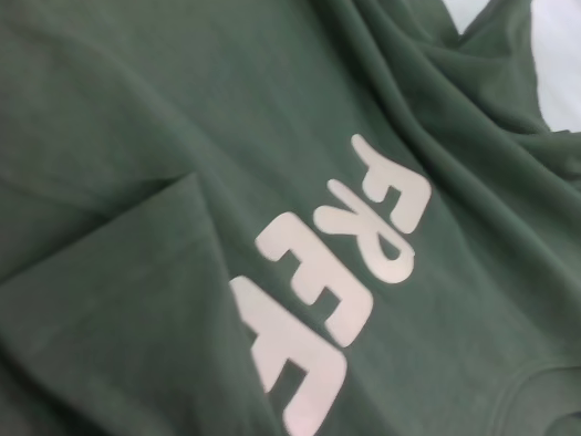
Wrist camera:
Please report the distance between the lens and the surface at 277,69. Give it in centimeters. 30.6 cm
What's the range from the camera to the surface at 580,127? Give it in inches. 19.0 in
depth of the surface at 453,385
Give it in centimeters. 26.9 cm
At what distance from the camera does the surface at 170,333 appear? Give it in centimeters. 20.3 cm
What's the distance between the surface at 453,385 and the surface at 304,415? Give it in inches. 3.0 in
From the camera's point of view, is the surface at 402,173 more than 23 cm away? yes
